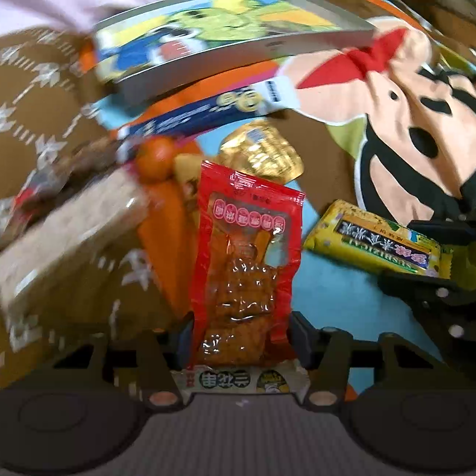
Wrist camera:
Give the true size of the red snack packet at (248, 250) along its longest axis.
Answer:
around 0.101 m
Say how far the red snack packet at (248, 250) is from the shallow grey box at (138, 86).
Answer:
around 0.190 m
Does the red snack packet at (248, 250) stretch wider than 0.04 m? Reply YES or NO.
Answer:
YES
